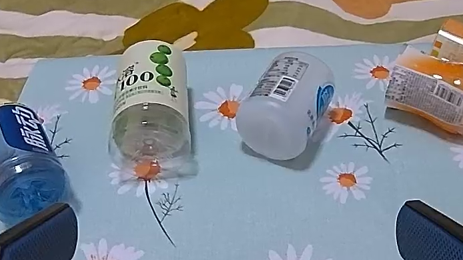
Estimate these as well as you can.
Q1. In which direction, rightward or leftward from the camera, would a sideways sweep of the orange-label cup near (437, 95) bring it into contact with the white cup near (287, 104)? Answer in JSON.
A1. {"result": "leftward"}

Q2. An instruction says 'move ___ from the blue cup near (17, 155) to reach the green-dotted cup near (150, 107)' in the camera's view. Which word would make it wrong, left or right? Answer in JSON.
A2. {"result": "left"}

Q3. When the blue cup near (17, 155) is dragged toward the photo's centre, which side of it trails, left or right? Answer in JSON.
A3. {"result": "left"}

Q4. If you faced the camera, which of your ears, right or left, would be nearer to the orange-label cup near (437, 95)? Answer in JSON.
A4. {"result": "left"}

Q5. Which side should I shove the green-dotted cup near (150, 107) from, right or left, so it slides out of the frame across the more distant side edge? Answer in JSON.
A5. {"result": "left"}

